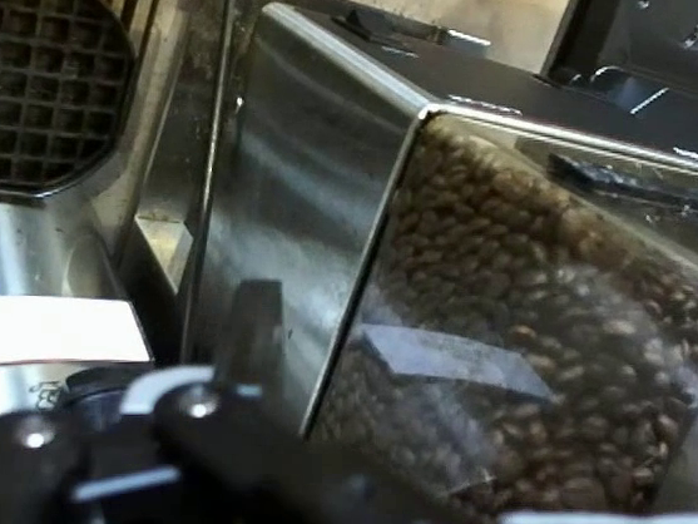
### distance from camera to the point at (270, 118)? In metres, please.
approx. 0.405 metres

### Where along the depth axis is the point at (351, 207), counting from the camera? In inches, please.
approx. 13.3 inches

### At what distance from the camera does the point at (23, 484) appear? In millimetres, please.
approx. 99 millimetres

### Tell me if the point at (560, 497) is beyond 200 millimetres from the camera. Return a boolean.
true

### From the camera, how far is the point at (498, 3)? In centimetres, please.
approx. 61.2 centimetres

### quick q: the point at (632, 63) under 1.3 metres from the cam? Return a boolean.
true

